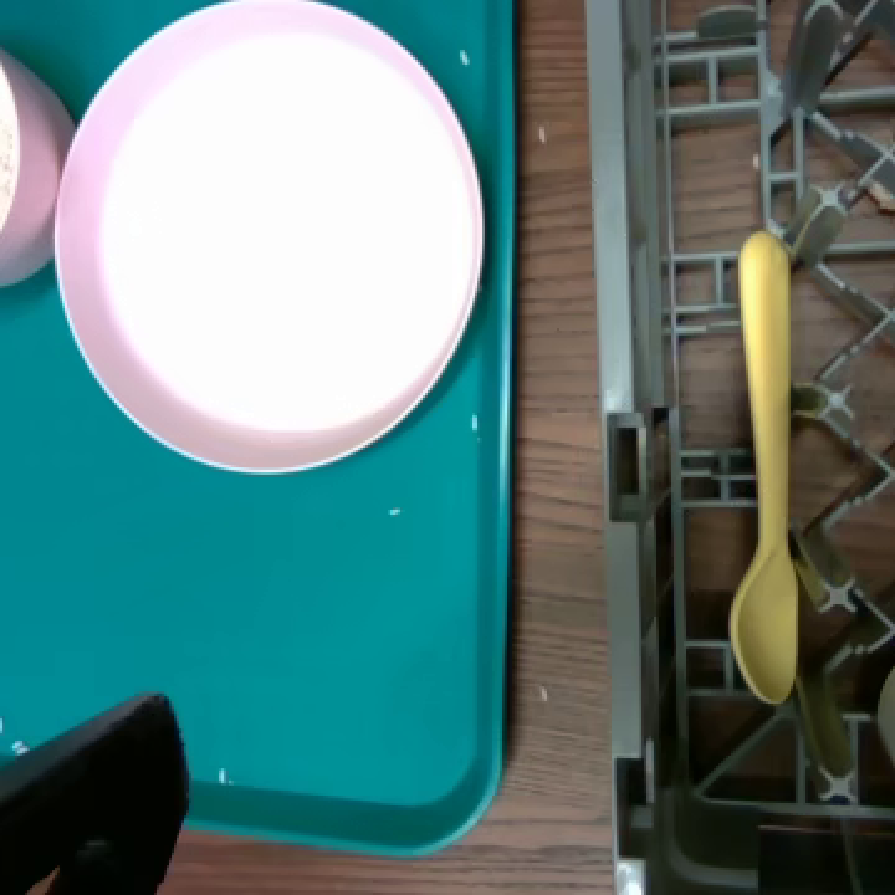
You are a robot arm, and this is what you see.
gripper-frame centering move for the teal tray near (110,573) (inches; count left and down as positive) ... [8.2, 5.3]
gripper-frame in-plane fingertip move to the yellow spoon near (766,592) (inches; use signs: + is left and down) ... [-2.6, 3.4]
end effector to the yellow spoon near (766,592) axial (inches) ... 6.0
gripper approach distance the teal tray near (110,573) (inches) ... 9.3
